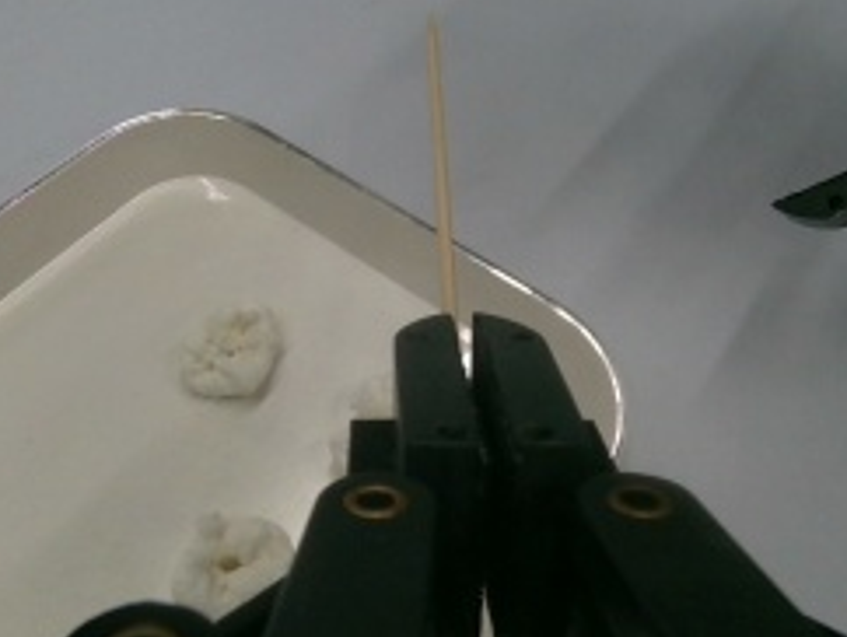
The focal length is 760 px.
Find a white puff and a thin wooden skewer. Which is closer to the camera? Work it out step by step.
White puff: at (232, 351), depth ~ 17.7 cm
Thin wooden skewer: at (432, 29), depth ~ 25.4 cm
Compare the depths: 17.7 < 25.4
Closer to the camera: white puff
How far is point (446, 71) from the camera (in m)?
0.247
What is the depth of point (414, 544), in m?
0.063
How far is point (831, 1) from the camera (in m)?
0.277
